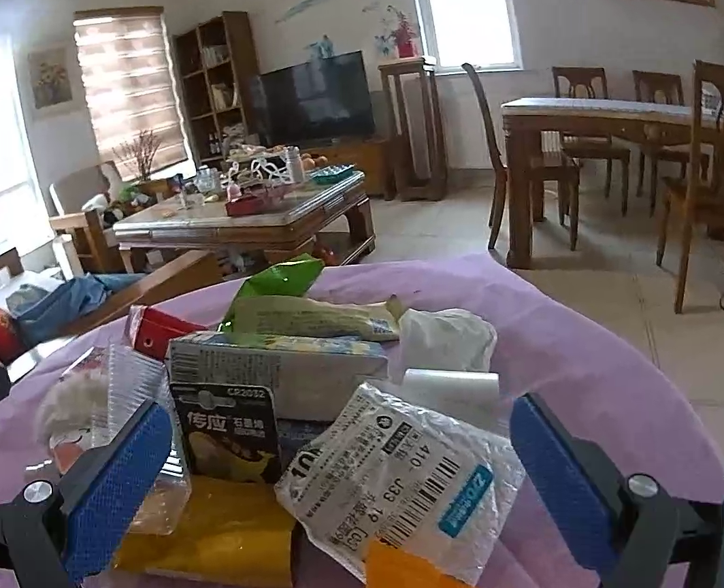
farthest of point (204, 141) and point (405, 135): point (204, 141)
point (286, 392) or point (418, 158) nearer camera: point (286, 392)
point (649, 227) to point (418, 158) straight line (centimeters): 184
point (50, 193) z-depth (centimeters): 276
point (649, 227) depth estimate (centimeters): 206
3D distance between point (50, 193) and point (204, 141) (centimeters): 180
direct distance point (405, 135)–point (305, 41) (centimeters): 141
